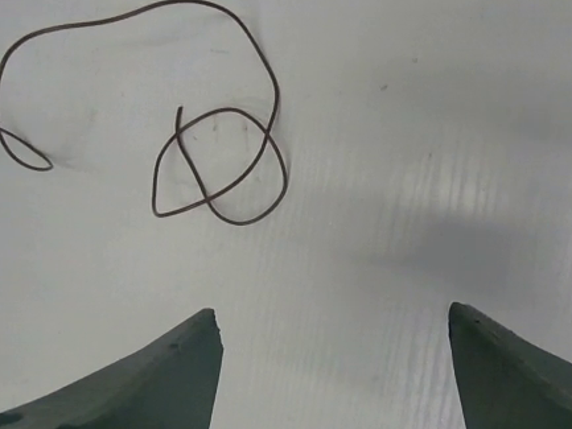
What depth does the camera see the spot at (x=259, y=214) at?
9.9 inches
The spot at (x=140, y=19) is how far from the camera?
10.9 inches
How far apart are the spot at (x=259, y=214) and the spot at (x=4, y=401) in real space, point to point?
8.5 inches
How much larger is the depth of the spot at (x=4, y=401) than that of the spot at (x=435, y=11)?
4.5 inches
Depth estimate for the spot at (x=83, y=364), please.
11.9 inches
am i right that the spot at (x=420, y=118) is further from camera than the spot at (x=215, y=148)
No
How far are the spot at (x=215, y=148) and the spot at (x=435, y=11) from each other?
4.7 inches
